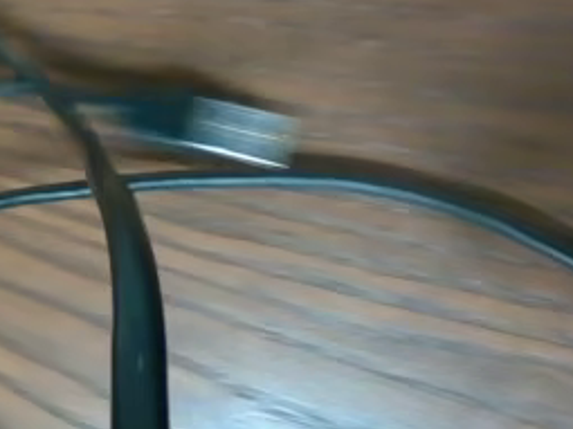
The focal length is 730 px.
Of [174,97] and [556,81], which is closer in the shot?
[556,81]

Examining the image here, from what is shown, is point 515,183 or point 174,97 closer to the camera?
point 515,183

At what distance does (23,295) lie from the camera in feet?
0.651

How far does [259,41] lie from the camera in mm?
180

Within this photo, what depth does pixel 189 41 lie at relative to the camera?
0.185 metres

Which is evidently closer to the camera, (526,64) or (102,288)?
(526,64)

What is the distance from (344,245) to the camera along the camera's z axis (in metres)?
0.173

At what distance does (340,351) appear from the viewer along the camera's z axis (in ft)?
0.567

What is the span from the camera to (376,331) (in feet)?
0.560

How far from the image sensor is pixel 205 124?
0.183m

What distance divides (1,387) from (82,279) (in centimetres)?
4.4

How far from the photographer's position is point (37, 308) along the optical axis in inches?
7.76

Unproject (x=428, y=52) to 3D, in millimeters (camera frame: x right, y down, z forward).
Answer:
(28, -34, 169)

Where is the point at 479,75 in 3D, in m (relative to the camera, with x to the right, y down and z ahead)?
(0.038, -0.028, 0.166)

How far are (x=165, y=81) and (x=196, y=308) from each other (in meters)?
0.058

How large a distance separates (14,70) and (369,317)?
4.66 inches

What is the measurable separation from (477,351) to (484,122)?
48 mm

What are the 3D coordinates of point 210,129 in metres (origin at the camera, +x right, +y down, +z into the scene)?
(-0.019, -0.021, 0.182)

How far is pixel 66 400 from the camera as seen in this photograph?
0.636 ft

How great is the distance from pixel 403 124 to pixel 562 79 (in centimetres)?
3.0
